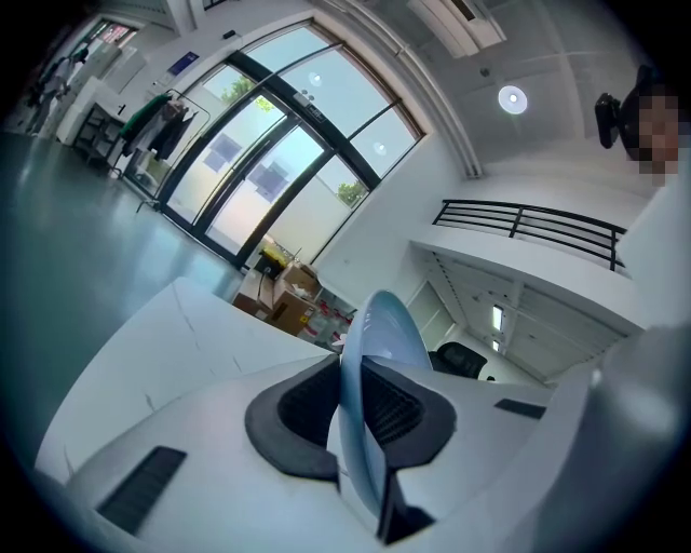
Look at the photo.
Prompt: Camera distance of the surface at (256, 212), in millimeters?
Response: 2137 mm

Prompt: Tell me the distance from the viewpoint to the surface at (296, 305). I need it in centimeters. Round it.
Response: 179 cm

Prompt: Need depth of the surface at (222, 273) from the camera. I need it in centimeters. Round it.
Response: 182 cm

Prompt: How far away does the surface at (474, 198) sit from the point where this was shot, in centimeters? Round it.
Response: 262 cm

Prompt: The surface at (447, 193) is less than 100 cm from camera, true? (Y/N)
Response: N

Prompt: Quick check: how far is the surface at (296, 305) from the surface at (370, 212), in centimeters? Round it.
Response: 186 cm

